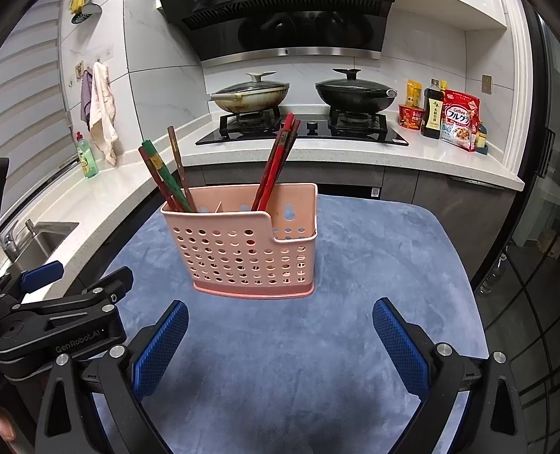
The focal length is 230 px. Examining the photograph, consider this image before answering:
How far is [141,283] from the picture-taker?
0.344 metres

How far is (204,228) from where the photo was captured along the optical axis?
0.820ft

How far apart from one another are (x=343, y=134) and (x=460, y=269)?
57.4 cm

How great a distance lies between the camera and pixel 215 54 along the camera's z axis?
868mm

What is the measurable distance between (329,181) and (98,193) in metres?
0.752

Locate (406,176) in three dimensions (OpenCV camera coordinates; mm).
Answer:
(398, -163, 631)

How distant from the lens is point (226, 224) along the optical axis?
0.796 feet

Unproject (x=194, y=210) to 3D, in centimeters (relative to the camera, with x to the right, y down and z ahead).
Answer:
(-11.7, -2.3, 30.1)

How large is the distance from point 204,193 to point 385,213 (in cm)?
37.1

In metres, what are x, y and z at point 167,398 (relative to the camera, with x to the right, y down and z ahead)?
(-0.138, 0.206, 0.195)

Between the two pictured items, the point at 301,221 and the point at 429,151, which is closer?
the point at 301,221

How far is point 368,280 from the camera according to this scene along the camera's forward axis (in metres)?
0.327

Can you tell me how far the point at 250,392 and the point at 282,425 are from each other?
5.5 cm

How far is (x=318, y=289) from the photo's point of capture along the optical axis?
0.323 meters

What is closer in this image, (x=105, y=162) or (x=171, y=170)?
(x=171, y=170)

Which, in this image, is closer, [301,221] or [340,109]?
[301,221]

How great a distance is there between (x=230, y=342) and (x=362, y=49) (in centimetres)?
118.8

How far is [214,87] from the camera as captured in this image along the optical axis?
106.1 centimetres

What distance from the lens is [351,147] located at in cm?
63.2

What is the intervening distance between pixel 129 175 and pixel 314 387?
2.556 feet

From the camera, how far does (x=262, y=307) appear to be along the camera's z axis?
0.304 m

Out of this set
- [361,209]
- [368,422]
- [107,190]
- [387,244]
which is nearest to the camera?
[368,422]

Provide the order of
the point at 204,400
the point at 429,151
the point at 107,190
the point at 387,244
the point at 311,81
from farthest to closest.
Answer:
1. the point at 311,81
2. the point at 429,151
3. the point at 107,190
4. the point at 387,244
5. the point at 204,400
